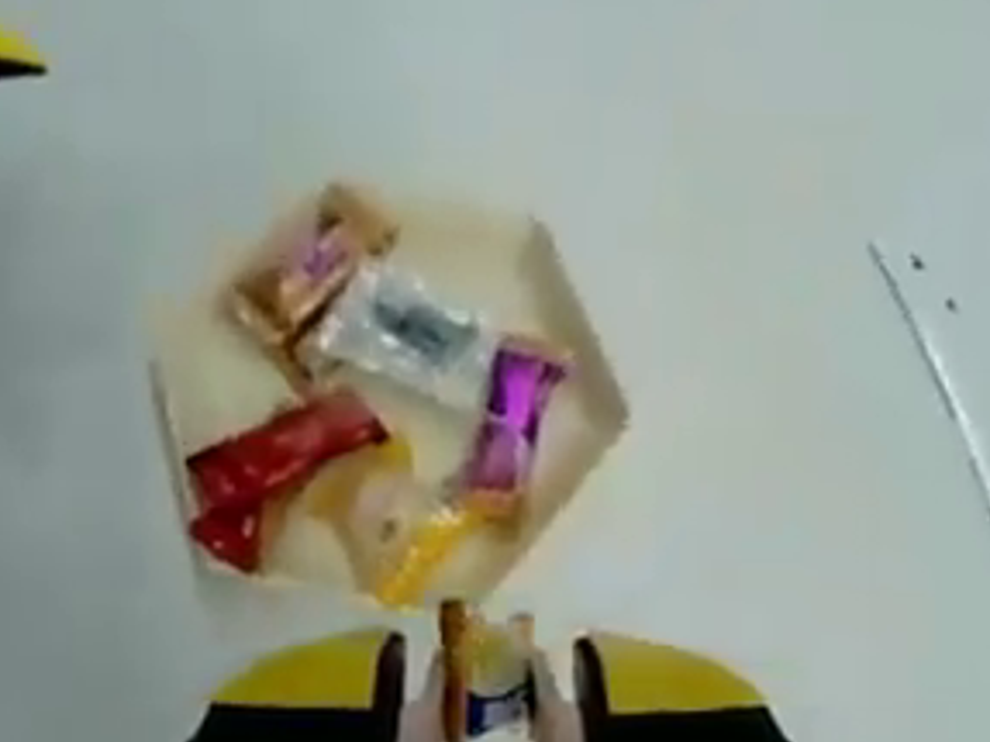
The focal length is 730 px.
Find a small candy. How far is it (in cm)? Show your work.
Location: (526, 374)
Edges: (481, 513), (537, 346)
Size in the image = sqrt((537 - 481)^2 + (513 - 346)^2) = 176 px
Physical size ≈ 8.4 cm
Distance from the camera = focal length * physical size / size in the image = 730 * 8.4 / 176 = 34.8 cm
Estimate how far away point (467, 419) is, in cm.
33.7
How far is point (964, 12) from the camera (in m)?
0.55
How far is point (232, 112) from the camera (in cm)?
42.3
